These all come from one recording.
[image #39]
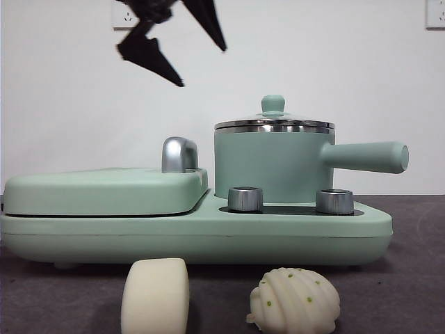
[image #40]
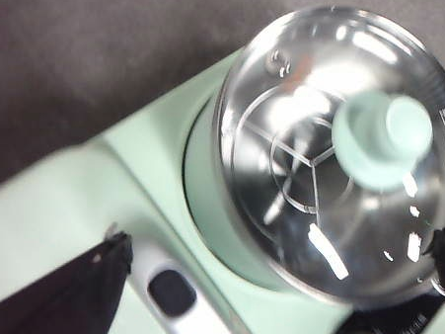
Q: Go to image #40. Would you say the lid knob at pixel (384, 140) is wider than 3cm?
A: yes
